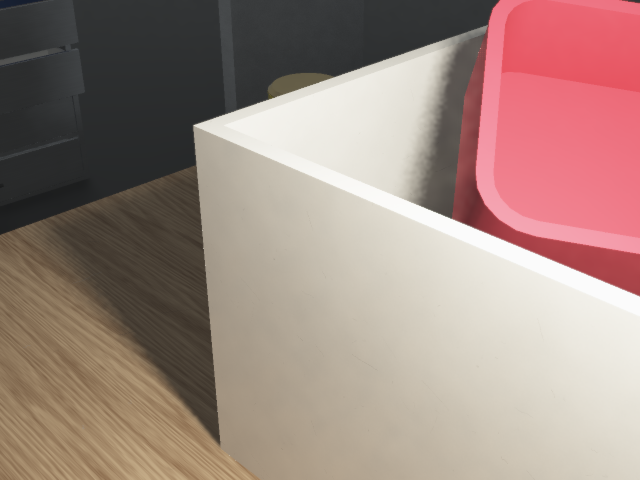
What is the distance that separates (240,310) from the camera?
1.619 ft

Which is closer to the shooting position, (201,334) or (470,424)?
(470,424)

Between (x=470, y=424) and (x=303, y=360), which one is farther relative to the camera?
(x=303, y=360)

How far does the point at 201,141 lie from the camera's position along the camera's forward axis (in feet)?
1.52

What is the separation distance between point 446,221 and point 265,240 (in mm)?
116

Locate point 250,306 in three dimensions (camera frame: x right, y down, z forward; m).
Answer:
(-0.038, 0.036, 0.485)

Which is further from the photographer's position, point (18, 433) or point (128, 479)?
point (18, 433)

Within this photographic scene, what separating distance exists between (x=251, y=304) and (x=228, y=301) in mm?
21

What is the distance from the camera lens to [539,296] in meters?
0.34

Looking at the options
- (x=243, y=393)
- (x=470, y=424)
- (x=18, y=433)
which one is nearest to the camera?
(x=470, y=424)

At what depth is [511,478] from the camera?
383mm

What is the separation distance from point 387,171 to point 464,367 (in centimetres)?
22.0

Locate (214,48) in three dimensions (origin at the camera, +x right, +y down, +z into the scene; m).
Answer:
(-0.483, -0.877, 4.107)

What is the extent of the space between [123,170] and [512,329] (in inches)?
106.86

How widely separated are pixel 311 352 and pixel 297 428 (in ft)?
0.20

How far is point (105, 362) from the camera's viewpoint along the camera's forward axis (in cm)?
65.1

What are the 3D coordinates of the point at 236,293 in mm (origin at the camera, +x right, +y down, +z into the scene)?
(-46, 29, 490)

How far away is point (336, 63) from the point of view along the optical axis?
2587 mm

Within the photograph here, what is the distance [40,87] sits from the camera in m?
2.56

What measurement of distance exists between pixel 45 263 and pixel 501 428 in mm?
510

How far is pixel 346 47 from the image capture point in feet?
8.50

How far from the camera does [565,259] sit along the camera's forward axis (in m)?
0.40

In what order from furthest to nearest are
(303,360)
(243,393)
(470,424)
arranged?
(243,393) → (303,360) → (470,424)
